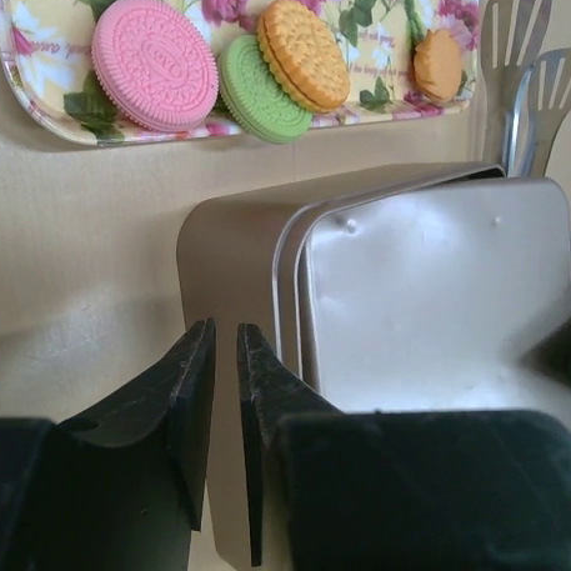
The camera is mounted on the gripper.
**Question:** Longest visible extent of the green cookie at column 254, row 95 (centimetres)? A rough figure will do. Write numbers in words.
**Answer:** four centimetres

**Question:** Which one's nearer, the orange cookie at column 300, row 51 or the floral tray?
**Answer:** the orange cookie

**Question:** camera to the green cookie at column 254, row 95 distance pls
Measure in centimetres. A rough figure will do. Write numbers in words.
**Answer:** eighteen centimetres

